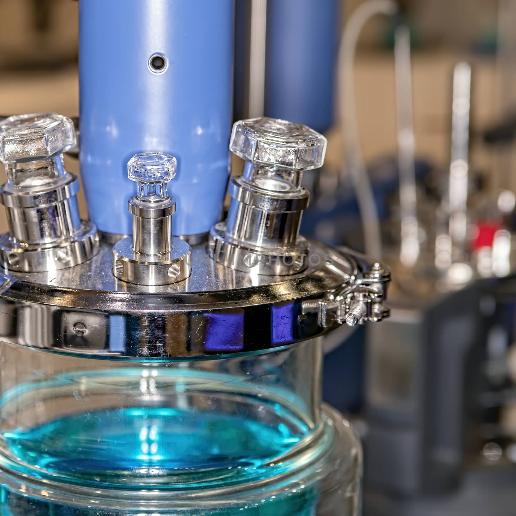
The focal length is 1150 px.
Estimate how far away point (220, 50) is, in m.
0.512
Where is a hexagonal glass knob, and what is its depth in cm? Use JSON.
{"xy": [278, 144], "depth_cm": 48.0}
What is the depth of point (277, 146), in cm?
48.0
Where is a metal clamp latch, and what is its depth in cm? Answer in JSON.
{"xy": [354, 299], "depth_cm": 49.6}
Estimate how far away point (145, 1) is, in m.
0.491
